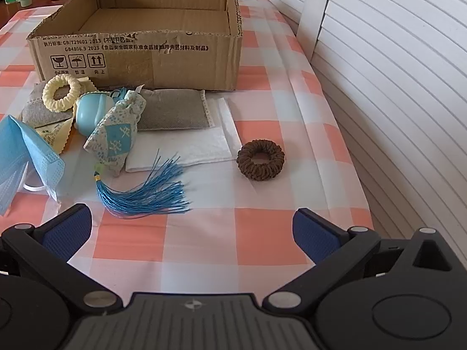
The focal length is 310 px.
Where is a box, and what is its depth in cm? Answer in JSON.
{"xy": [158, 33], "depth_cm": 32.1}
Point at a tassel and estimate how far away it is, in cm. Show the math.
Location: (158, 196)
Opposite edges: (99, 197), (181, 182)
Size in pixels = √((181 − 99)² + (197 − 182)²) = 83 px
Physical size ≈ 7.5 cm
Distance from the camera = focal length × physical size ÷ size in pixels = 310 × 7.5 ÷ 83 = 28.0 cm
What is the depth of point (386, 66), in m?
0.36
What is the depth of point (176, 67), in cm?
35.1
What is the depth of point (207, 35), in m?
0.32
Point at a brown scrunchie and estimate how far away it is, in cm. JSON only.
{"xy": [256, 171], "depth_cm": 27.6}
